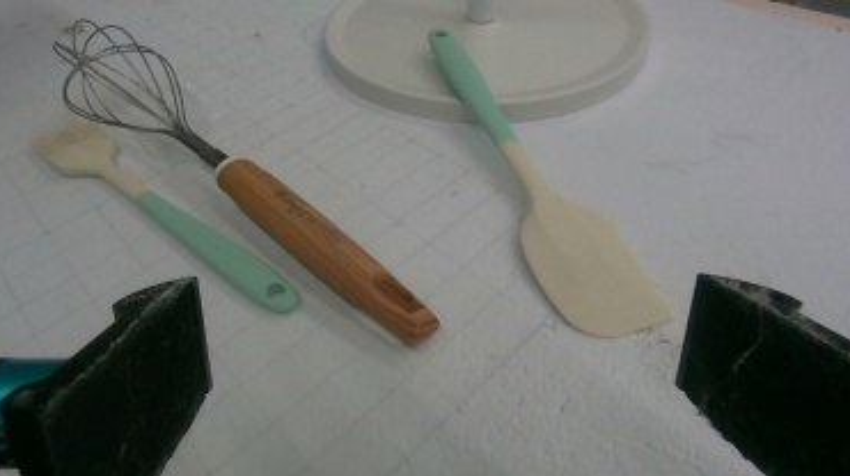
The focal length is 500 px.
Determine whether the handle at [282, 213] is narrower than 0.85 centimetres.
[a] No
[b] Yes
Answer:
a
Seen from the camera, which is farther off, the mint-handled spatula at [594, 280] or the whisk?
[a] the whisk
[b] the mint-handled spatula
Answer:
a
